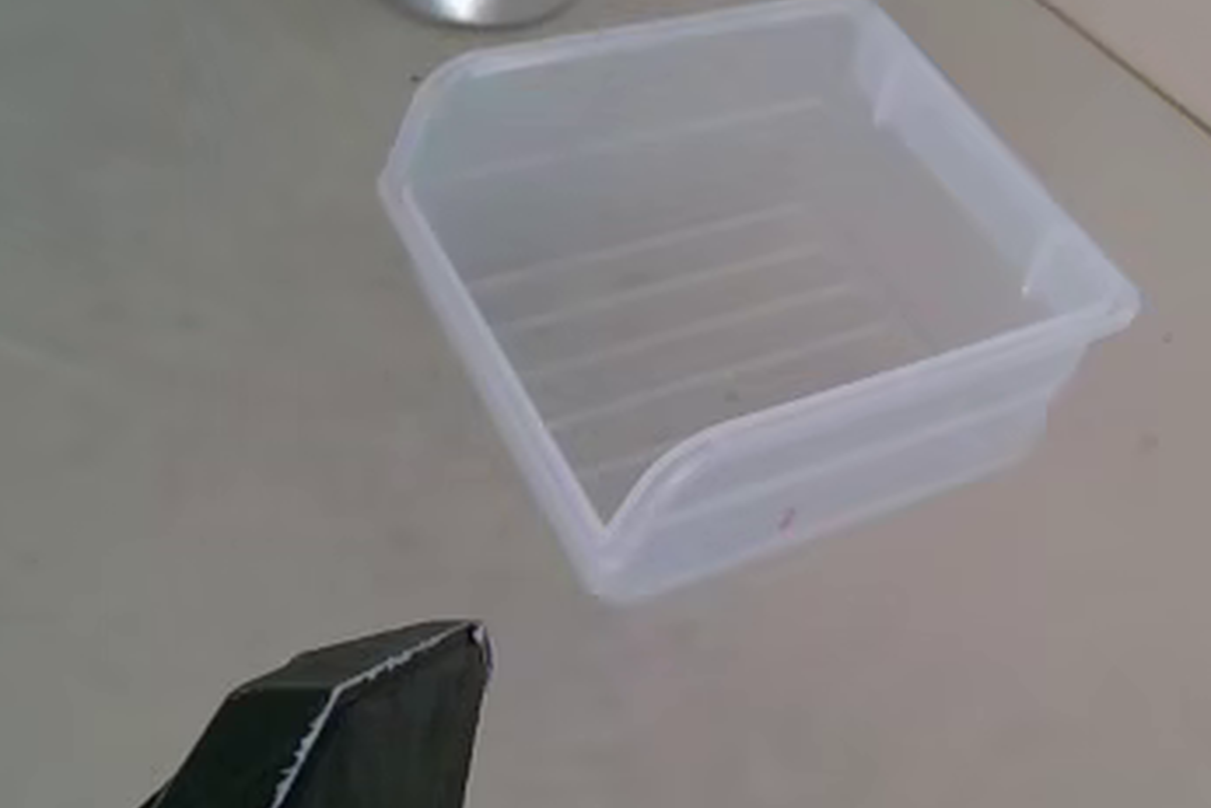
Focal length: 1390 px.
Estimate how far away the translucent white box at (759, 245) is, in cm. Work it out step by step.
Actual span ~ 11.1 cm
Endpoints: (657, 22), (881, 512)
Apparent span = sqrt((881 - 657)**2 + (512 - 22)**2) = 539 px
Distance from the camera = focal length * actual span / apparent span = 1390 * 11.1 / 539 = 28.6 cm
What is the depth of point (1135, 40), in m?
0.387
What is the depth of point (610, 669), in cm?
23.6
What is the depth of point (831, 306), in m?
0.299
